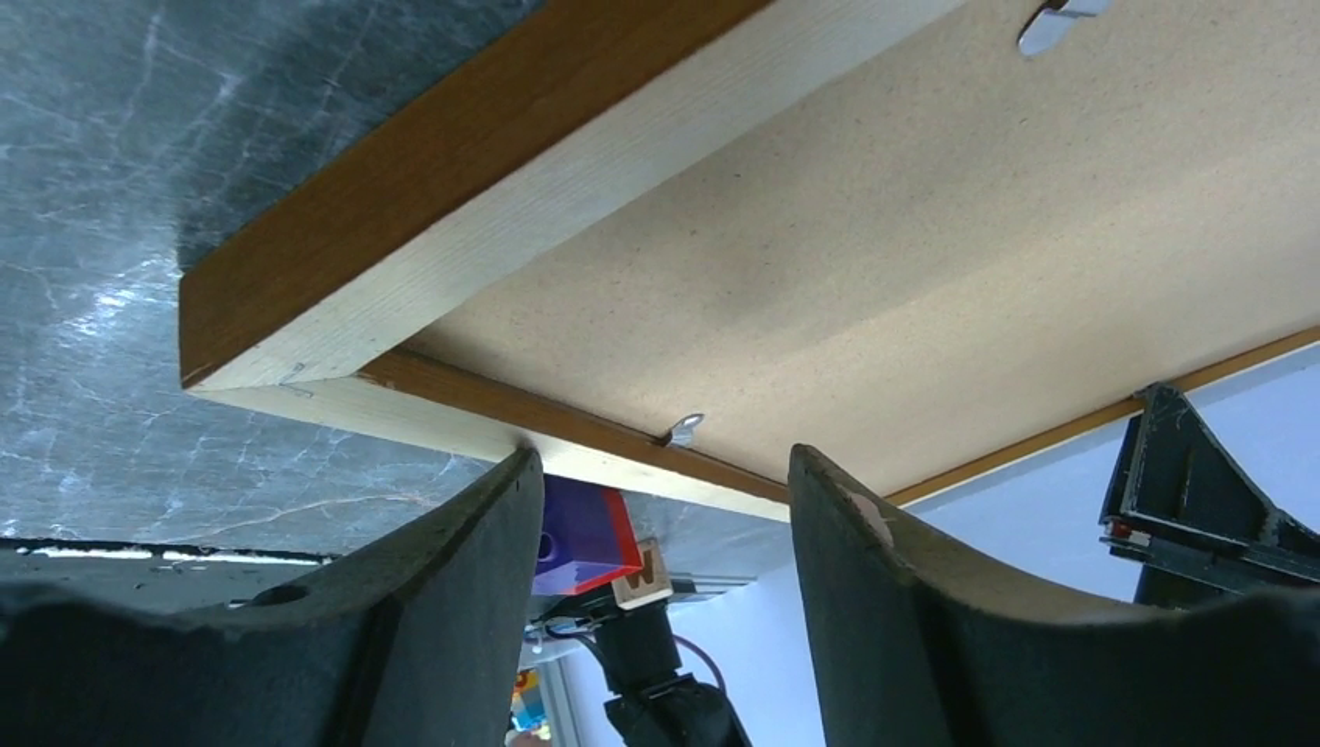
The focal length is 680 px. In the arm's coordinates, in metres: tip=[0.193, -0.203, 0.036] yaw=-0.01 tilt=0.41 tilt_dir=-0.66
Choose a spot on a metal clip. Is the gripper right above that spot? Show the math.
Metal clip: pixel (1032, 35)
Spot straight below the gripper: (634, 382)
Gap right in the picture ≈ 0.063 m
Gap up in the picture ≈ 0.078 m
Picture right, in the arm's axes = (cos(yaw), sin(yaw)) = (cos(-0.01), sin(-0.01)) = (1.000, -0.010)
Picture up, in the arm's axes = (-sin(yaw), cos(yaw)) = (0.010, 1.000)
Move = gap right × picture right + gap up × picture up = 0.063 × (1.000, -0.010) + 0.078 × (0.010, 1.000) = (0.064, 0.077) m
Target = tip + move = (0.193, -0.203) + (0.064, 0.077) = (0.257, -0.126) m
Distance to move = √(0.064² + 0.077²) = 0.100 m
Lined up (within 0.02 m)? 0.100 ≥ 0.02, so no
